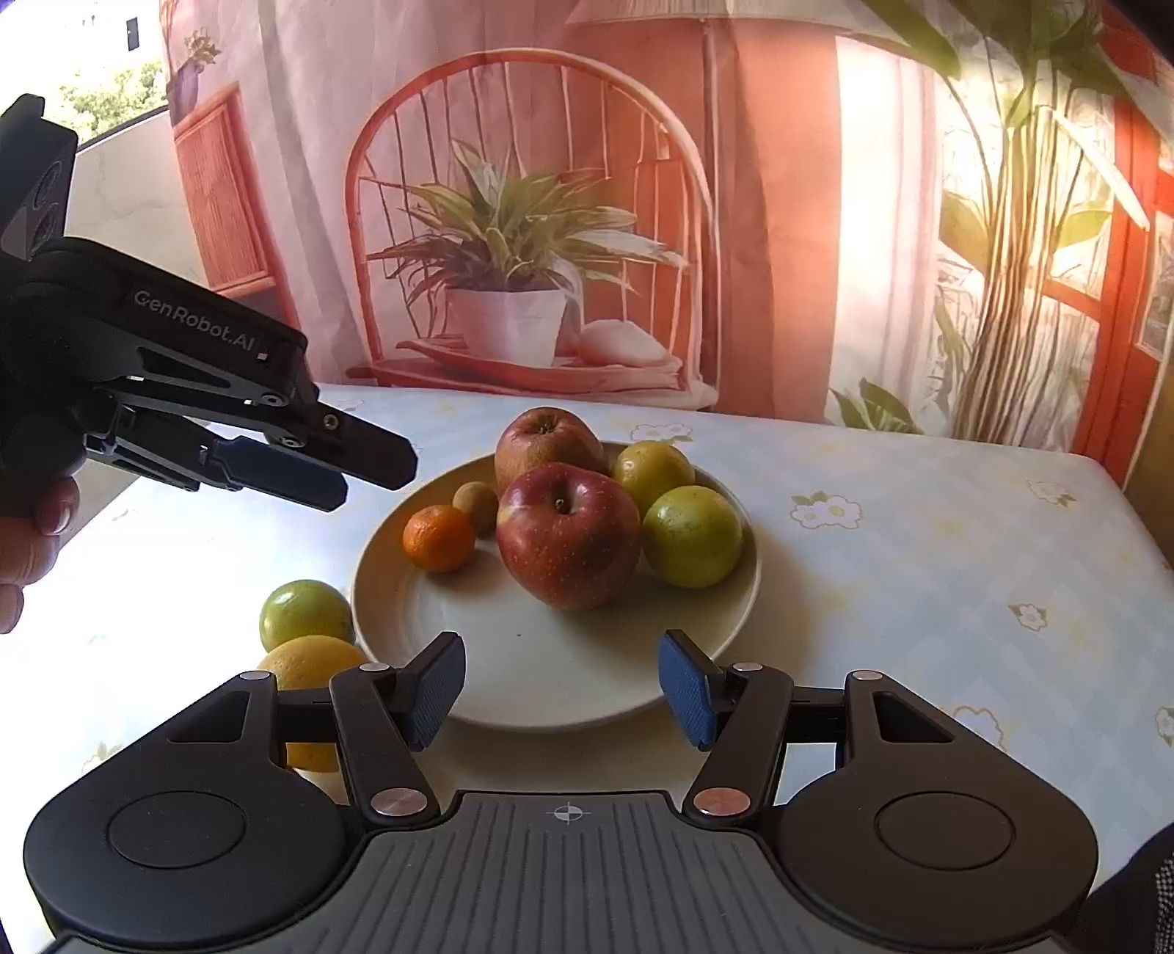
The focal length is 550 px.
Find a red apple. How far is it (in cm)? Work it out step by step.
Pixel: (569, 525)
Edges: (498, 517), (637, 557)
Span in pixels = √((637 − 498)² + (557 − 517)²) = 145 px
Real span ≈ 6.1 cm
Depth = focal length × real span ÷ span in pixels = 550 × 6.1 ÷ 145 = 23.1 cm
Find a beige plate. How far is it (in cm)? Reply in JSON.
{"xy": [544, 671], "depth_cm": 22.8}
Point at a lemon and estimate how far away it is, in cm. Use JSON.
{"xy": [303, 607], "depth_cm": 22.1}
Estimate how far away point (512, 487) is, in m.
0.239
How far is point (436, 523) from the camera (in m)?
0.272
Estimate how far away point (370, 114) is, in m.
0.434
